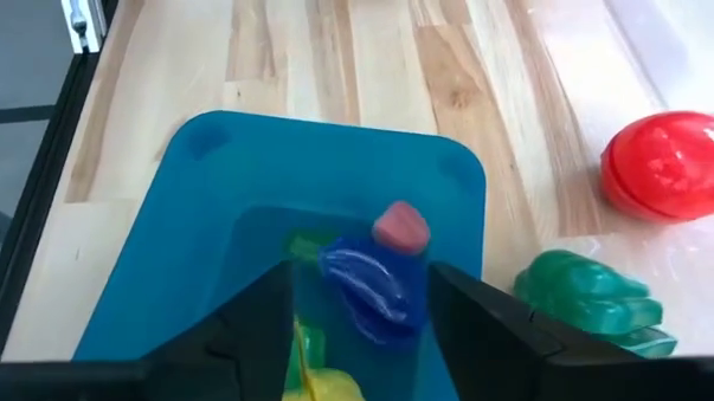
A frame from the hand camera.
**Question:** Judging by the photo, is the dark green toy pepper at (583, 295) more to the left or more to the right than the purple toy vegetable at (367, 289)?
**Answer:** right

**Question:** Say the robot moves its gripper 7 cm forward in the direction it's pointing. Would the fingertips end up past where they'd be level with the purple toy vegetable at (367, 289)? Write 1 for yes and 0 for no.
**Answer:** 1

